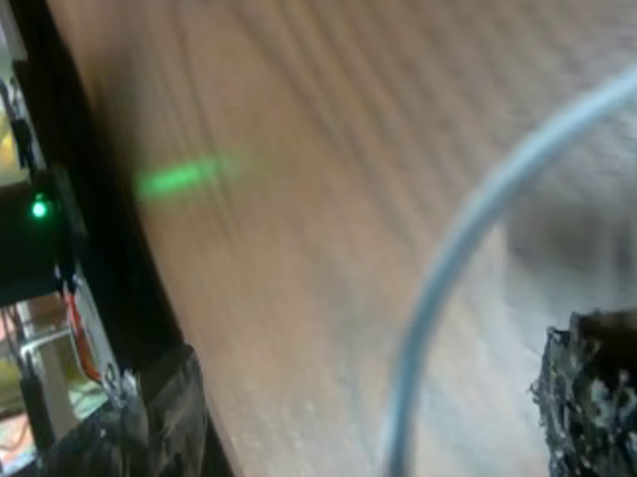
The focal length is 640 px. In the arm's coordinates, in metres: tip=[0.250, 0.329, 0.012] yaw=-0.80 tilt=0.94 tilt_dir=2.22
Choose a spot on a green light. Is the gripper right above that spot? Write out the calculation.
Green light: pixel (38, 209)
Spot straight below the gripper: (487, 347)
Error right in the image ~ -0.274 m
Error up in the image ~ -0.060 m (measured parallel to the ground, though from here the point appears above the landing spot)
Image right, in the arm's axes = (cos(yaw), sin(yaw)) = (cos(-0.80), sin(-0.80)) = (0.697, -0.717)
Image up, in the arm's axes = (-sin(yaw), cos(yaw)) = (0.717, 0.697)
Move = error right * image right + error up * image up = -0.274 * (0.697, -0.717) + (-0.060) * (0.717, 0.697) = (-0.234, 0.155) m
Goal = tip + move = (0.250, 0.329) + (-0.234, 0.155) = (0.016, 0.484) m
Distance to move = sqrt((-0.234)**2 + 0.155**2) = 0.281 m
Lined up (within 0.02 m)? 0.281 >= 0.02, so no
